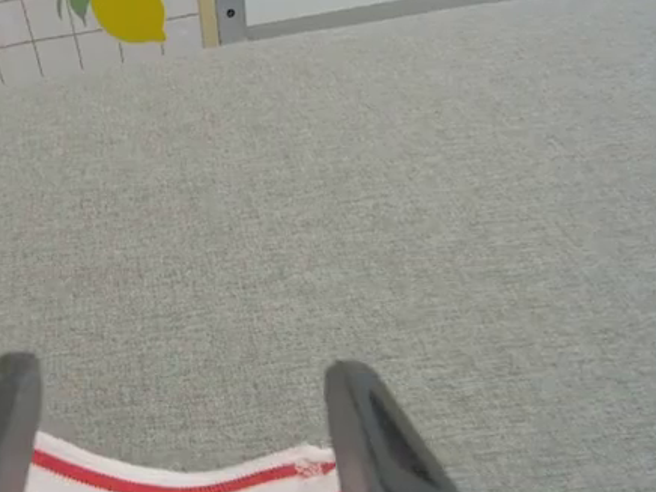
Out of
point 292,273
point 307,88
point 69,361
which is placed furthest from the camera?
point 307,88

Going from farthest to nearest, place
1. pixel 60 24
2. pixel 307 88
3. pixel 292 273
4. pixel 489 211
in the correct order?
pixel 60 24, pixel 307 88, pixel 489 211, pixel 292 273

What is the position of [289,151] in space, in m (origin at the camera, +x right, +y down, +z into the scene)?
(-0.015, -0.037, 0.298)

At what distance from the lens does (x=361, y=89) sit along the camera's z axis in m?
0.342

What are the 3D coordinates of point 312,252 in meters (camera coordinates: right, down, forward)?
(-0.005, 0.002, 0.248)

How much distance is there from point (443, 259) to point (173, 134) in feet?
0.415

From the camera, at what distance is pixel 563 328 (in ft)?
0.748

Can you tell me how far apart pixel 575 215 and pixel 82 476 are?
18.0 cm

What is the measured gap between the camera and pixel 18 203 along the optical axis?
267mm

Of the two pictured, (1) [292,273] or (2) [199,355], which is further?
(1) [292,273]

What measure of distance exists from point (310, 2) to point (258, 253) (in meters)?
0.918

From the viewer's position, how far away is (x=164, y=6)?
861mm

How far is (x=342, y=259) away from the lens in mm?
246

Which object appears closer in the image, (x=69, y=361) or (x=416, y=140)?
(x=69, y=361)

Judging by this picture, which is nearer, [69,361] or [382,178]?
[69,361]

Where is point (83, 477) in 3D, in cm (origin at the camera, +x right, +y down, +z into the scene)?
(-6.0, 5.8, 17.4)

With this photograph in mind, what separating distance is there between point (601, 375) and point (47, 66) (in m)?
0.797

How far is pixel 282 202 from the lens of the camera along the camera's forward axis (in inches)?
10.62

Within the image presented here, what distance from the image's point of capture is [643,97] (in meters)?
0.334

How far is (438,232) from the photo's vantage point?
0.258 meters

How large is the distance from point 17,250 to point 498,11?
0.284 meters

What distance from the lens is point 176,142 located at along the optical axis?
304 mm

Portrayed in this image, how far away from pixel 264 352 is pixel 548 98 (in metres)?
0.182
